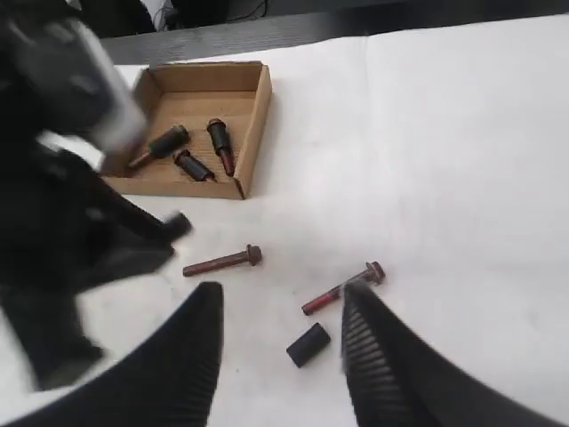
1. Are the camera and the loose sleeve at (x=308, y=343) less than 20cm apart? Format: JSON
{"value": false}
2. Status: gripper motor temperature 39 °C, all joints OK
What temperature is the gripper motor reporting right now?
39 °C
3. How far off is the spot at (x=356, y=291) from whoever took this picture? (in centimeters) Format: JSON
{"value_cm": 11.1}
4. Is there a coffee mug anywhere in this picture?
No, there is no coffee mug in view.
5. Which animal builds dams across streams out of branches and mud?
The beaver
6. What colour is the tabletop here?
White
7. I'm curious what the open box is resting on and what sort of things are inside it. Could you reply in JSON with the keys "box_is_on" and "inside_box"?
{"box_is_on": "table", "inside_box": "bolts with sleeves on them"}
